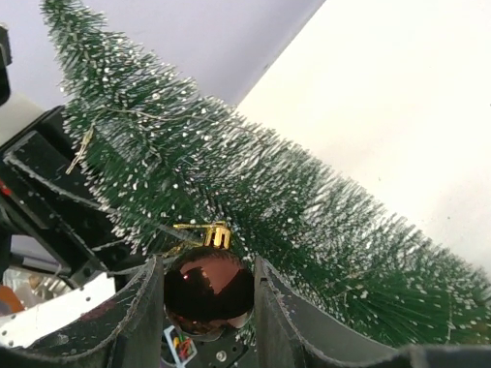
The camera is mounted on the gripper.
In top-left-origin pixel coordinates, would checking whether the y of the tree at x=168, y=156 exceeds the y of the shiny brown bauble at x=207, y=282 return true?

no

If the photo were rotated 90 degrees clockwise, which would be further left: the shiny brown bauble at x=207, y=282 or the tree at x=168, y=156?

the shiny brown bauble

